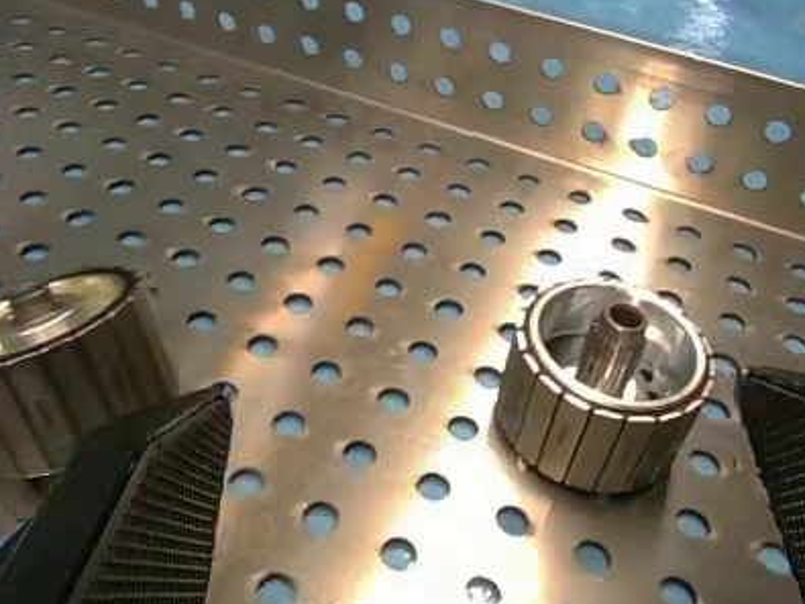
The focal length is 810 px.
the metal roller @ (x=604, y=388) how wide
3.4 centimeters or so.
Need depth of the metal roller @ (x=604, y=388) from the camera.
Looks like 15.0 centimeters.
